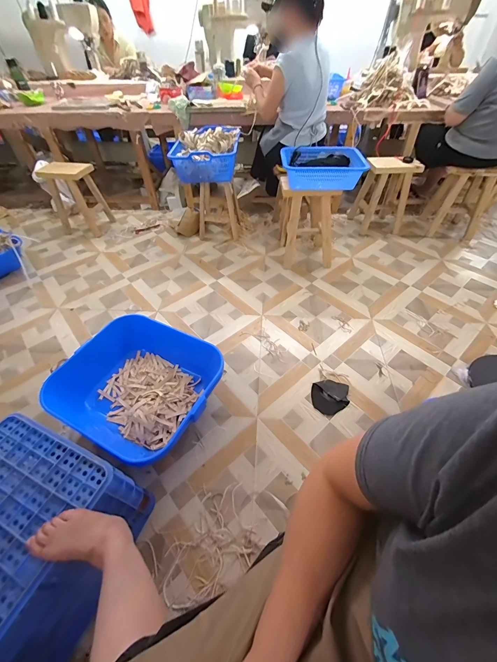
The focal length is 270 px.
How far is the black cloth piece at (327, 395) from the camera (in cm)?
118.6
